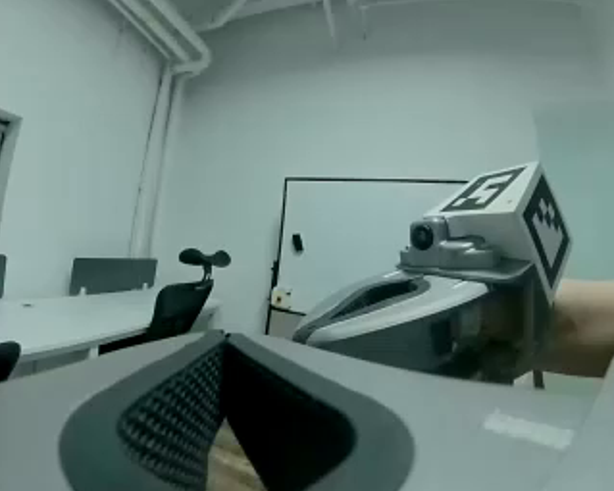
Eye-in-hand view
the spot at (x=178, y=162) distance to camera = 7.7 feet
camera-to-spot at (x=424, y=52) distance = 6.9 feet
the spot at (x=210, y=299) z distance from camera = 7.4 feet
estimated 3D distance, the spot at (x=424, y=52) to the spot at (x=428, y=187) = 4.0 feet
distance from camera to the spot at (x=428, y=187) = 6.2 feet
straight-line distance the spot at (x=291, y=122) to the spot at (x=210, y=299) = 5.2 feet
